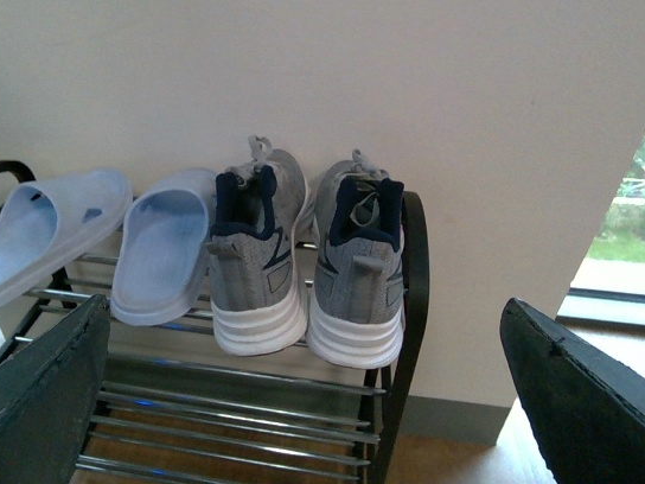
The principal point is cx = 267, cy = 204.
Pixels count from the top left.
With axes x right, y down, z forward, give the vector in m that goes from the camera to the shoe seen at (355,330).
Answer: (0.072, 0.102, 0.384)
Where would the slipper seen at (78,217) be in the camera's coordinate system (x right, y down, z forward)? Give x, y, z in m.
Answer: (-0.204, 0.014, 0.510)
